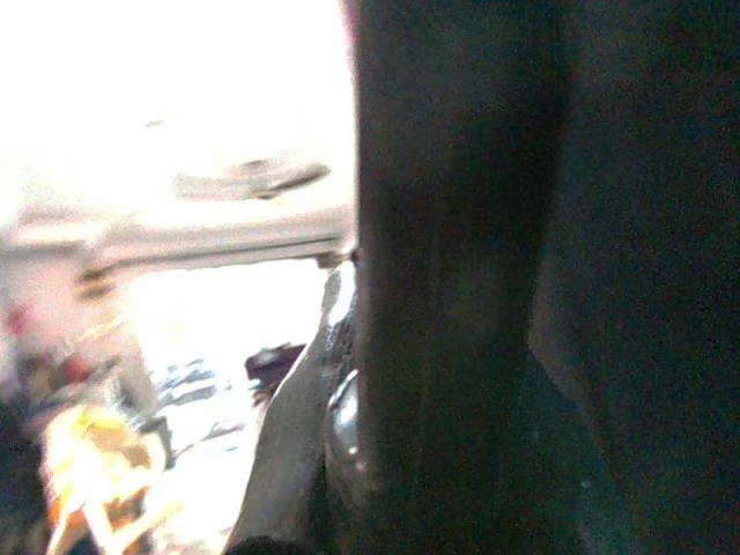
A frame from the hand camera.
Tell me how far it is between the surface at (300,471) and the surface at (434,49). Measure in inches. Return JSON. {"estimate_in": 1.9}
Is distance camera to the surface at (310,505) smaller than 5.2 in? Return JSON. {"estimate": true}
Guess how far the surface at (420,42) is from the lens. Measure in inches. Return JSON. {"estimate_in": 1.9}
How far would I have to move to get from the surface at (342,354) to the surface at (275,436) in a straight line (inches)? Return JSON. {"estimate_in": 0.5}
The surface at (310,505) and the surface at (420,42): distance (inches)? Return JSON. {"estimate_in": 2.0}
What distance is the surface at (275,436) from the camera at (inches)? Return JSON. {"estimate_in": 2.4}
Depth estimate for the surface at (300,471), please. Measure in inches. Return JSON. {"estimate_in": 2.2}
